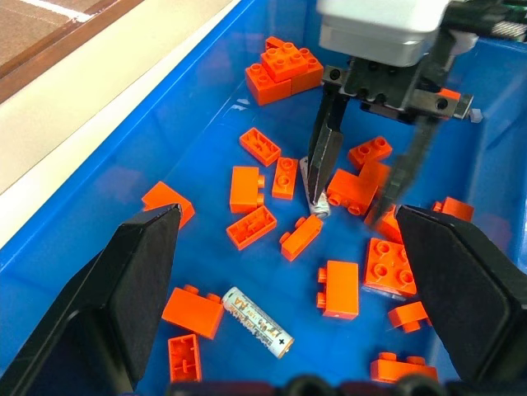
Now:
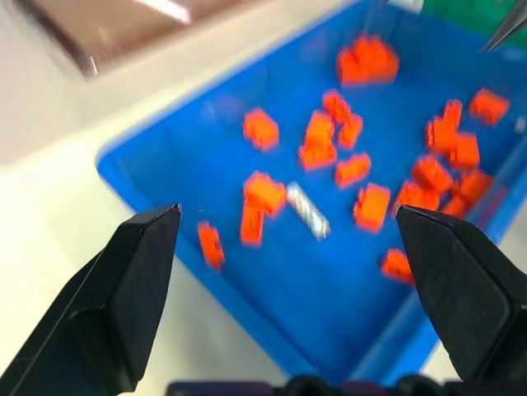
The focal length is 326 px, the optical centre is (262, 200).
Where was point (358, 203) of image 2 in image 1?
[321, 289]
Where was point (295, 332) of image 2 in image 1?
out of view
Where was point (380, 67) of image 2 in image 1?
[300, 79]
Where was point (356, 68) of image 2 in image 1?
[270, 87]
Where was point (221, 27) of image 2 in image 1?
[86, 62]
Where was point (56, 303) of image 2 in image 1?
on the gripper
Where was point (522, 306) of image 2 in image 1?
on the gripper
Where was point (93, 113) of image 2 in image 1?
out of view
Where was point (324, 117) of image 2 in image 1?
[247, 172]
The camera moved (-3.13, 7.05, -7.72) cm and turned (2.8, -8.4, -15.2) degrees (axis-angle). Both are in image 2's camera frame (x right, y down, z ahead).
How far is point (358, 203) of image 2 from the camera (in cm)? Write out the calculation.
Same point in image 1: (321, 289)
Lens distortion: small
Corrected for the turn = (321, 289) rotated by (-2.8, 8.4, 15.2) degrees = (344, 329)
Parallax in y = 329 − 203 = 126 px
Pixels from centre = 329 − 200 = 129 px
Depth = (focal length × move down − pixels from centre × move ahead) / parallax = (326 × 7.05 − 129 × (-7.72)) / 126 = (2298.3 − (-995.88)) / 126 = 3294.18 / 126 = 26.1 cm
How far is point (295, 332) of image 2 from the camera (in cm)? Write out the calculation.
Same point in image 1: out of view, so can't triangulate
Depth ≈ 20.9 cm
